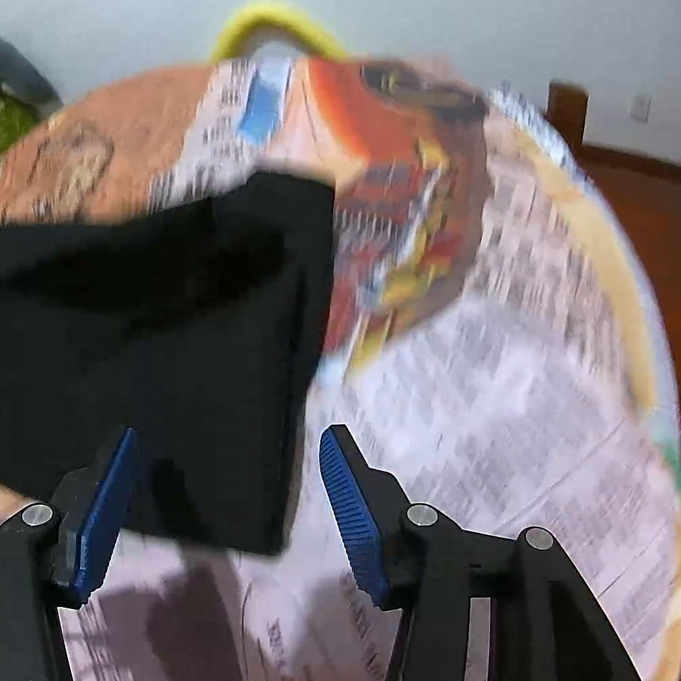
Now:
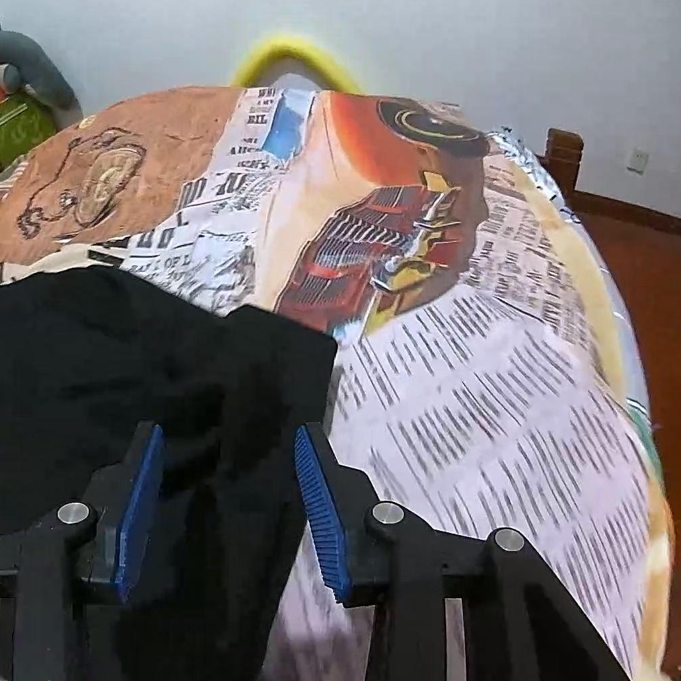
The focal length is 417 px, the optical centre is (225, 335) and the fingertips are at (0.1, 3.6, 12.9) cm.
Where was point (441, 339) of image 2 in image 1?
[443, 373]
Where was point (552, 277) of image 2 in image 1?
[573, 271]
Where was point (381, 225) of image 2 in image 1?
[371, 217]
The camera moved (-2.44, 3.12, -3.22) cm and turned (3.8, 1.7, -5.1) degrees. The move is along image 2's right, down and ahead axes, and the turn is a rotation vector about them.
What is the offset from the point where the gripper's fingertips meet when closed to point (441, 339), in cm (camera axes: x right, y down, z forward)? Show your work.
Same point in image 1: (443, 373)
Lens distortion: noticeable, but triangulation still works here
Corrected for the turn = (443, 373) rotated by (-3.8, -1.7, 5.1) degrees = (424, 419)
Disparity in y = 419 - 339 = 80 px
Pixels from centre = 419 - 335 = 84 px
Depth = (focal length · move down - pixels from centre · move ahead) / disparity = (417 · 3.12 - 84 · (-3.22)) / 80 = (1301.04 - (-270.48)) / 80 = 1571.52 / 80 = 19.6 cm
Right of the camera ≈ 11.2 cm
Down from the camera ≈ 0.2 cm
Offset = (right, down, depth) - fingertips = (11.2, 0.2, 19.6) - (0.1, 3.6, 12.9) = (11.1, -3.4, 6.7) cm
If I closed now, would that point be between the fingertips? no
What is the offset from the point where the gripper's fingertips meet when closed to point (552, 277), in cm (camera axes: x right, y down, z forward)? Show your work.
Same point in image 1: (573, 271)
Lens distortion: too large to triangulate
Depth by eye ≈ 21.0 cm
Right of the camera ≈ 21.5 cm
Down from the camera ≈ -3.8 cm
Offset = (right, down, depth) - fingertips = (21.5, -3.8, 21.0) - (0.1, 3.6, 12.9) = (21.4, -7.4, 8.1) cm
If I closed now, would that point be between the fingertips? no
